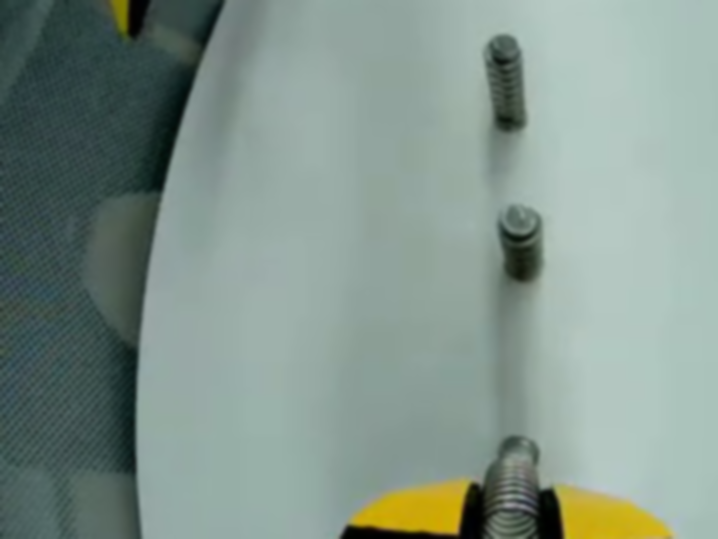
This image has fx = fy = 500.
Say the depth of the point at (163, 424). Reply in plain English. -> Along the camera's viewing axis, the point at (163, 424) is 0.256 meters out.
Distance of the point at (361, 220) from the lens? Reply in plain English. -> Seen from the camera, the point at (361, 220) lies at a depth of 0.243 meters.
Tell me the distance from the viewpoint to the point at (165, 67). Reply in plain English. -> From where the picture was taken, the point at (165, 67) is about 0.324 meters away.
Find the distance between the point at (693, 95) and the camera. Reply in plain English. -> The point at (693, 95) is at a depth of 0.201 meters.
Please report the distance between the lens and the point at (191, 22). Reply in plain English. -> The estimated depth of the point at (191, 22) from the camera is 0.330 meters.
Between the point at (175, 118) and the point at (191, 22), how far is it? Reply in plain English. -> The straight-line distance between the point at (191, 22) and the point at (175, 118) is 0.074 meters.
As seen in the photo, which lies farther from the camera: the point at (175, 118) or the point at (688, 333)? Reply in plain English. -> When the point at (175, 118) and the point at (688, 333) are compared by camera distance, the farther is the point at (175, 118).
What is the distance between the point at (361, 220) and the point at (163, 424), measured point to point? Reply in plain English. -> A straight line from the point at (361, 220) to the point at (163, 424) would be 0.157 meters long.
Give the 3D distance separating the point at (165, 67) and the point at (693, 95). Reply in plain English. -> The real-world distance between the point at (165, 67) and the point at (693, 95) is approximately 0.340 meters.
